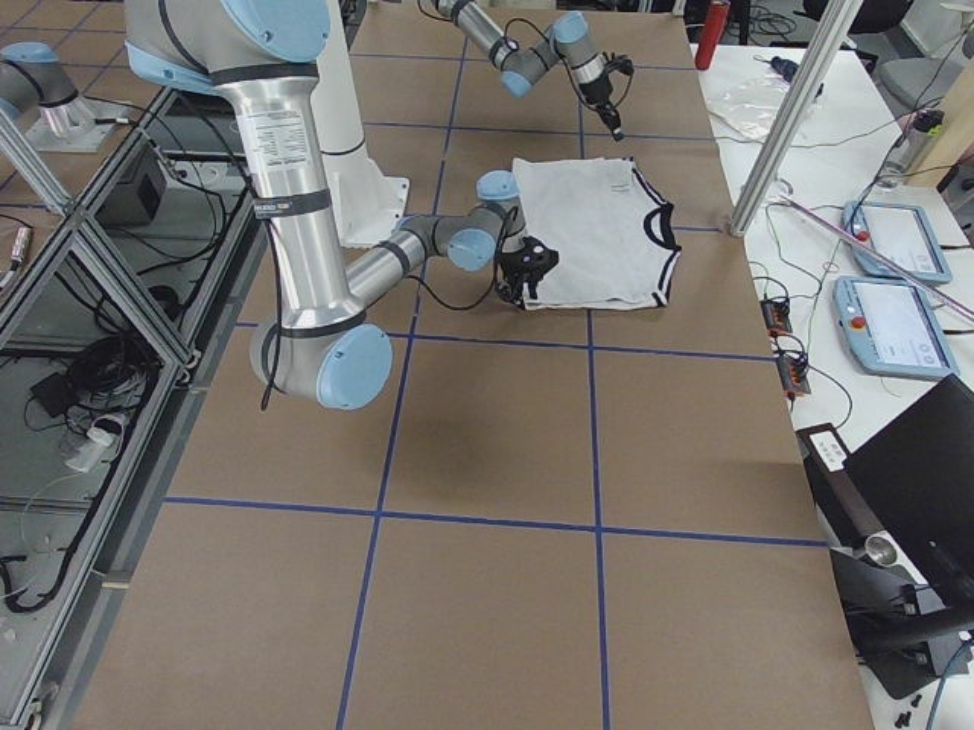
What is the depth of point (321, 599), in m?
0.94
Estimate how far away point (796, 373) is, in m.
1.27
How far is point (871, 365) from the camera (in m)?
1.31
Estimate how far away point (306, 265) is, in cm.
68.4
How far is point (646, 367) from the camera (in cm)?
121.0
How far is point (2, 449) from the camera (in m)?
1.88
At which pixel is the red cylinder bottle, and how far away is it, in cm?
(714, 26), 198.1 cm
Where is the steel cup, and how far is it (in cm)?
(881, 548), 105.3 cm
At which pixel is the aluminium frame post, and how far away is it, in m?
(836, 25), 1.014 m
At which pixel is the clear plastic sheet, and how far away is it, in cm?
(752, 102), 197.2 cm
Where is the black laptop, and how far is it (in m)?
(916, 475), 0.866 m
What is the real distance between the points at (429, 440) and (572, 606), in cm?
39.7
